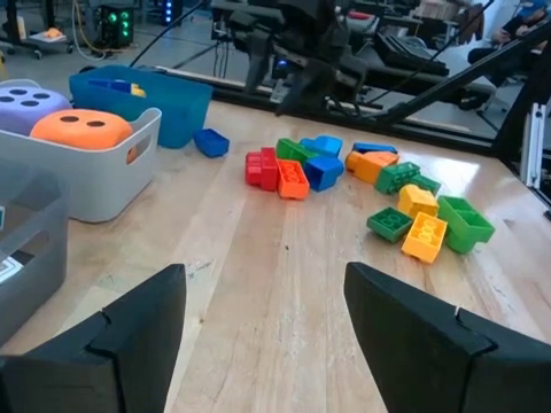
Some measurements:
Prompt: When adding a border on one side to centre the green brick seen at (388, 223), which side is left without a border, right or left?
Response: left

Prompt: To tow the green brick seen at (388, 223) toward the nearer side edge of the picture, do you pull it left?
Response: no

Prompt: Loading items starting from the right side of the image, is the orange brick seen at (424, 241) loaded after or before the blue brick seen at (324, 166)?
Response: before

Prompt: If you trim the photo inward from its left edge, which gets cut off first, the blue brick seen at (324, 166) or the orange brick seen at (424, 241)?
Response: the blue brick

